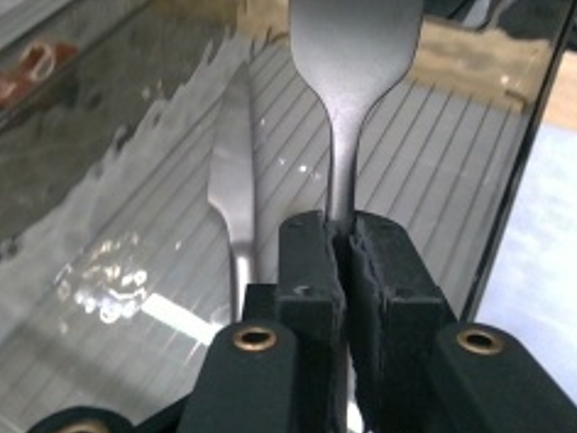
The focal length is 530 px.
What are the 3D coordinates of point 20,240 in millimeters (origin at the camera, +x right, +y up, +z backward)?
(-100, -9, -196)

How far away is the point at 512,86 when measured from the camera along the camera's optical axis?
27.0 centimetres

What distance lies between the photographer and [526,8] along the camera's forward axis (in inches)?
9.60

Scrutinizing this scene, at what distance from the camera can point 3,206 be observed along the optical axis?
0.605 ft

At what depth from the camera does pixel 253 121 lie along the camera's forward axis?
0.272 m

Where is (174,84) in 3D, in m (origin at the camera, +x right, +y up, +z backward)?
(-0.053, 0.062, -0.247)

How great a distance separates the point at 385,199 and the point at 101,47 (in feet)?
0.435

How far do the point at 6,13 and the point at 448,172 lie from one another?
0.992 ft

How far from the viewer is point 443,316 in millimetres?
73

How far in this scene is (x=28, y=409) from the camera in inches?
7.37

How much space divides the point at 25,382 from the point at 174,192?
99 millimetres

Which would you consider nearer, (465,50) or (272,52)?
(465,50)

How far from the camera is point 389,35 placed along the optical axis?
0.082m

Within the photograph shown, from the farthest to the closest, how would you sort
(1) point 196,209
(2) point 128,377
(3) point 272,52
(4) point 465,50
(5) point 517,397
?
1. (3) point 272,52
2. (4) point 465,50
3. (1) point 196,209
4. (2) point 128,377
5. (5) point 517,397

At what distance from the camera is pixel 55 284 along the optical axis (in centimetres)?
21.8

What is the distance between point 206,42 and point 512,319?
0.607 feet

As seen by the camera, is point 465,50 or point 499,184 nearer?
point 499,184
